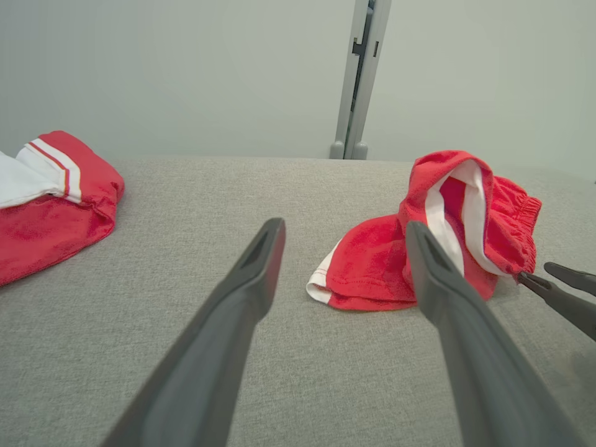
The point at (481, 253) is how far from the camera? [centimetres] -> 22.3
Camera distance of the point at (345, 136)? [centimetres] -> 84.6
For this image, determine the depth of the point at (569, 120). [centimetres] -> 83.9
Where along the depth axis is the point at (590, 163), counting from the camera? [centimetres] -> 94.9
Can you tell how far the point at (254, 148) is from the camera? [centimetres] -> 83.1
